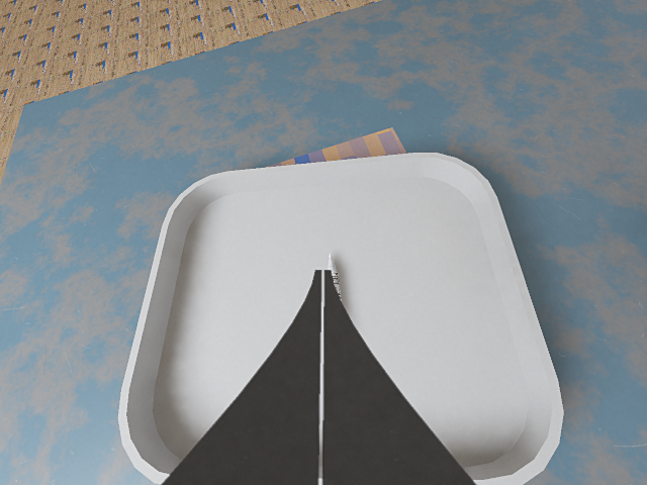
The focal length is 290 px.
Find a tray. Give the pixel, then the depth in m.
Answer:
[394,286], 0.266 m

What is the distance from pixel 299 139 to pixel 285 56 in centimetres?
17.1

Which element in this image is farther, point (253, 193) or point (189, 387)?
point (253, 193)

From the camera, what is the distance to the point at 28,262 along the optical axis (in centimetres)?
33.1

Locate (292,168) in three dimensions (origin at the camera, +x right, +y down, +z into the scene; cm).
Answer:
(-3.1, -7.6, 30.0)

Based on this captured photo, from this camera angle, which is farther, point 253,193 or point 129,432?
point 253,193

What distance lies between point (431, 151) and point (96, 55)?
2279mm

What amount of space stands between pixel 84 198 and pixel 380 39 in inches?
17.77

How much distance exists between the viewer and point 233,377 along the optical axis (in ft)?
0.817

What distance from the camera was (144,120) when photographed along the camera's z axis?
16.26 inches

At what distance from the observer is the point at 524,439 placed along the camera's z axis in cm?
20.2

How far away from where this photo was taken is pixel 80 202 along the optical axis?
0.361m

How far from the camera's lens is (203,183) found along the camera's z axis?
0.306 meters

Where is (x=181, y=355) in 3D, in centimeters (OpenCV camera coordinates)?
(-12.7, 10.0, 26.2)

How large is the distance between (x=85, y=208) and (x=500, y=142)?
0.488 m

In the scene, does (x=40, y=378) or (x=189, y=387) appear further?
(x=40, y=378)

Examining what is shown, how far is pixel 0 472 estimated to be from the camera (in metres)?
0.242

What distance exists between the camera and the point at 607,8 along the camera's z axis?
15.60 inches
